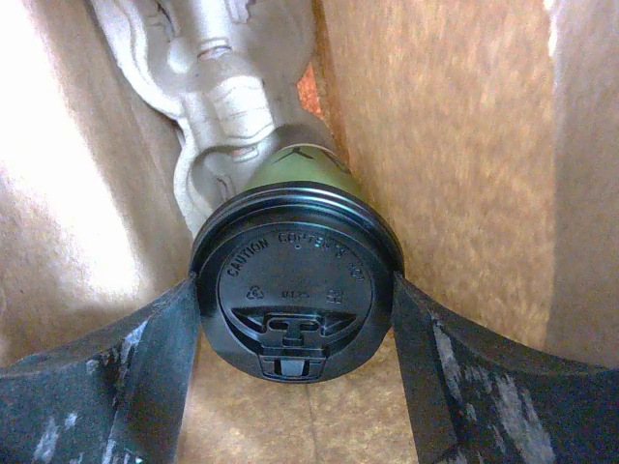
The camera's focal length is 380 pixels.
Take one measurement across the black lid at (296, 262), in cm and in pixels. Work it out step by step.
Actual span ≈ 7.8 cm
Opposite edges: (280, 184), (321, 379)
Span in pixels = sqrt((321 - 280)^2 + (379 - 184)^2) = 199 px
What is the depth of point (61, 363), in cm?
6.8
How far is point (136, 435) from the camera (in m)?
0.086
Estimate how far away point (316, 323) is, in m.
0.141
